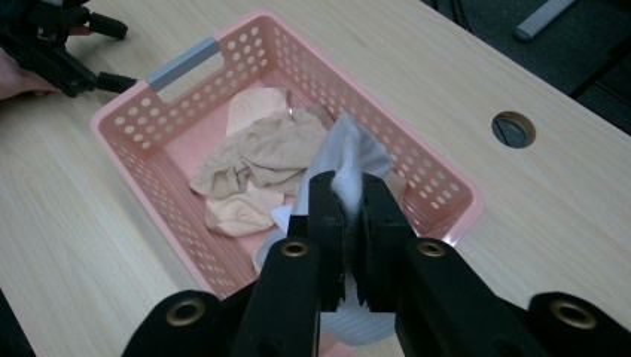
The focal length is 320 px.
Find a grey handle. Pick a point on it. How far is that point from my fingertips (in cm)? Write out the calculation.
Where the fingertips would meet: at (340, 197), depth ≈ 11.2 cm
Grey handle: at (183, 64), depth ≈ 31.7 cm
Ahead = object depth - fingertip depth = 31.7 - 11.2 = 20.5 cm
Right of the fingertips ≈ -13.8 cm
Down from the fingertips ≈ -11.8 cm
Total distance = sqrt(ahead^2 + right^2 + down^2) = sqrt(20.5^2 + (-13.8)^2 + (-11.8)^2) = 27.4 cm
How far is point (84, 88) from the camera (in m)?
0.358
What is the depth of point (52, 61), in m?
0.340
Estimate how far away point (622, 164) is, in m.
0.349
